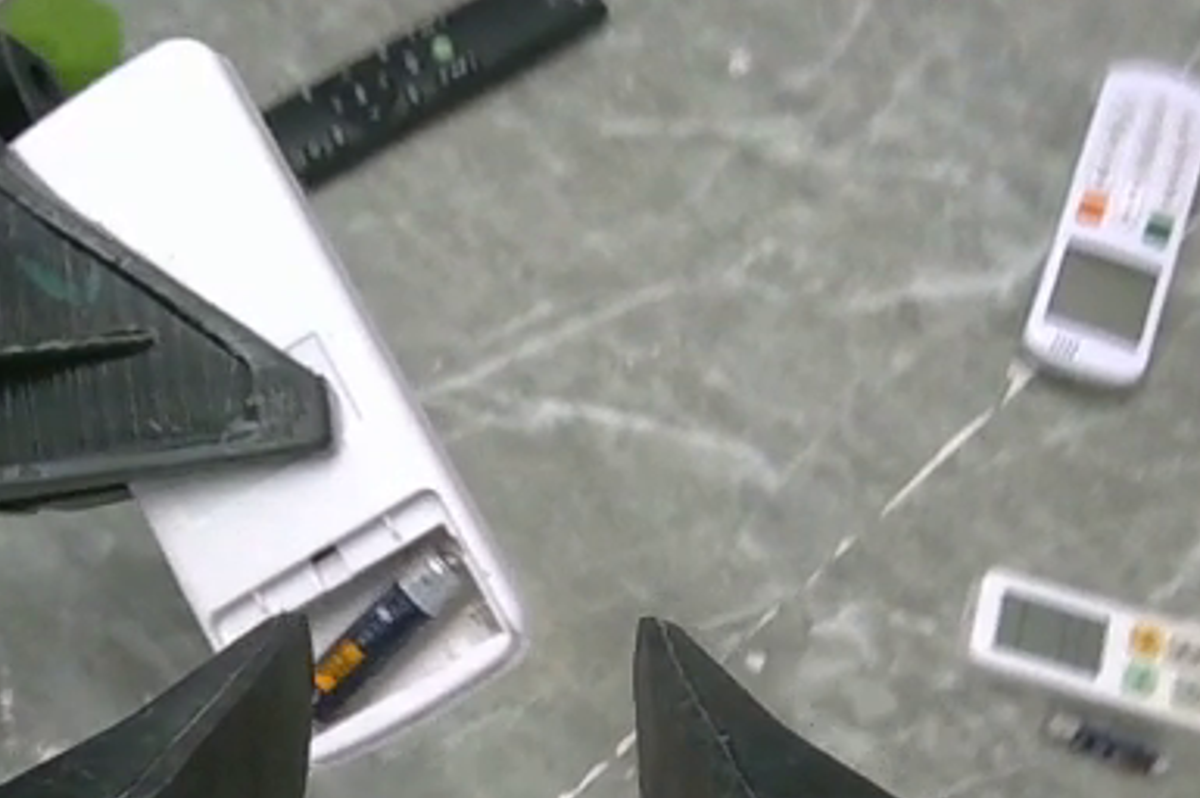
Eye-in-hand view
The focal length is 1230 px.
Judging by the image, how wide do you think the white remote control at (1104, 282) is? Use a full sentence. The breadth of the white remote control at (1104, 282) is about 4.6 cm.
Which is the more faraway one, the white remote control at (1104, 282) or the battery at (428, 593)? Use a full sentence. Between the white remote control at (1104, 282) and the battery at (428, 593), the object deeper in the scene is the white remote control.
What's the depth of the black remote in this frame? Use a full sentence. The range from the camera to the black remote is 51.3 cm.
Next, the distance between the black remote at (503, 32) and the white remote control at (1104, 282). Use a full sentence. In the real scene, the black remote at (503, 32) and the white remote control at (1104, 282) are separated by 26.2 cm, point to point.
